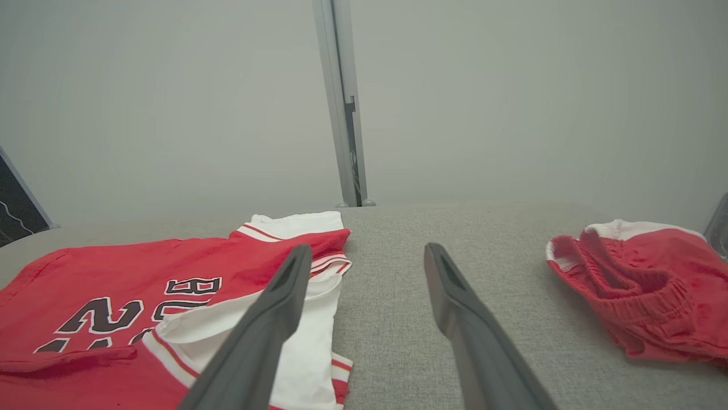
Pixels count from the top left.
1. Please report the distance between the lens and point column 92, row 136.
About 72.4 centimeters from the camera.
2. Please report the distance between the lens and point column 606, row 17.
About 51.3 centimeters from the camera.
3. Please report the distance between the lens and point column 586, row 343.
About 20.7 centimeters from the camera.
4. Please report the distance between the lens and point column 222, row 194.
About 78.3 centimeters from the camera.
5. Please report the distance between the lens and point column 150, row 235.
About 43.1 centimeters from the camera.
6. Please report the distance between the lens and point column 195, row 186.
About 77.6 centimeters from the camera.
